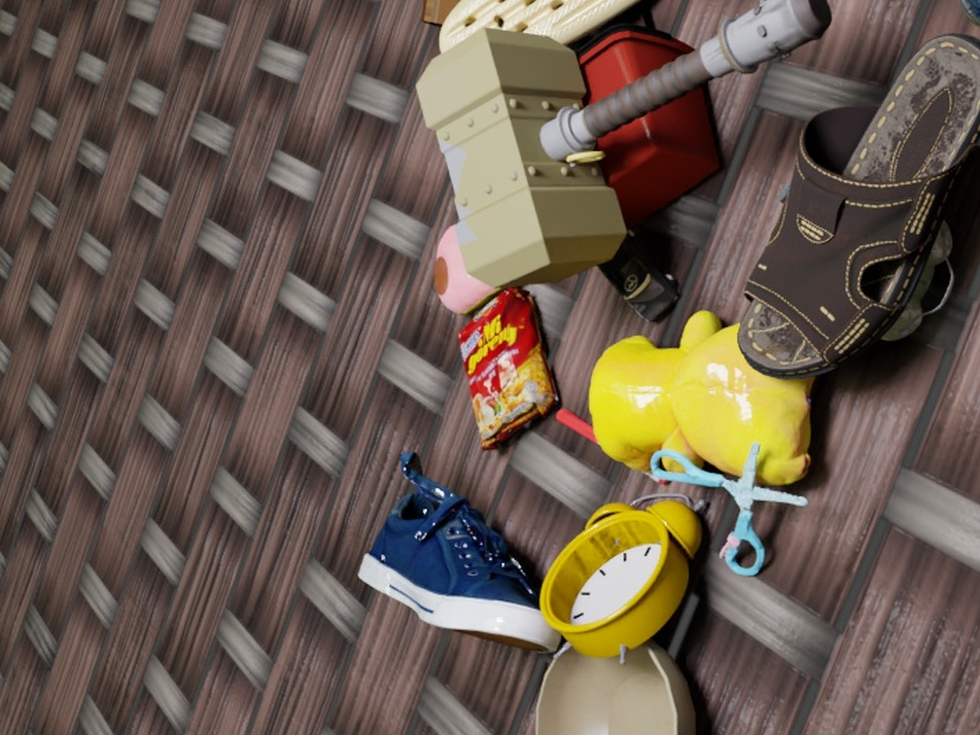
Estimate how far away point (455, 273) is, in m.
1.192
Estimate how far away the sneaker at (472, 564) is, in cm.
109.6
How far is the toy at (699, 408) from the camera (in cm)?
96.4
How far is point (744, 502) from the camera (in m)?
0.917
